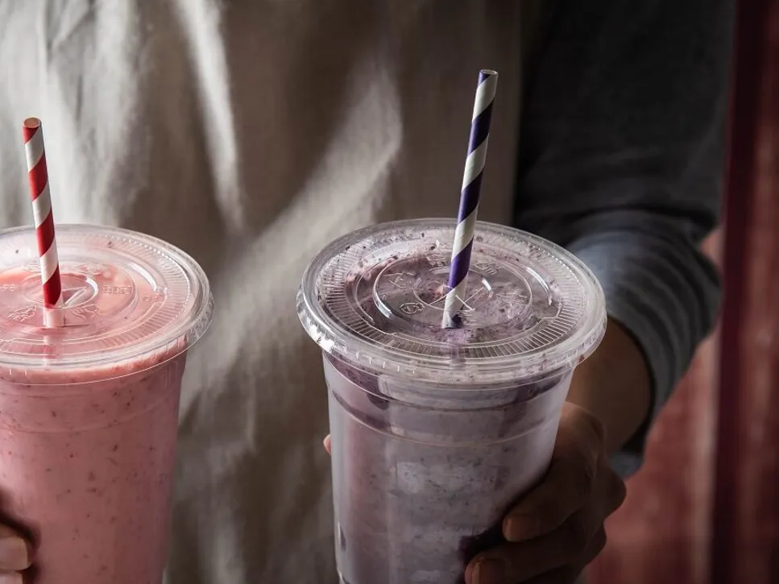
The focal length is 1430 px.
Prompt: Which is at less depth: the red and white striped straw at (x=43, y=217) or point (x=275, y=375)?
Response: The red and white striped straw at (x=43, y=217)

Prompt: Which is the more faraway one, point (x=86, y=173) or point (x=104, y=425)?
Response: Point (x=86, y=173)

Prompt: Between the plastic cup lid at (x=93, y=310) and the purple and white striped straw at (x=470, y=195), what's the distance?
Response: Approx. 13 cm

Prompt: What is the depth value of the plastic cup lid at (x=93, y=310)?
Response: Approx. 47 cm

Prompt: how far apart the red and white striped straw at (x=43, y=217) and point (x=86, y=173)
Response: Approx. 12 cm

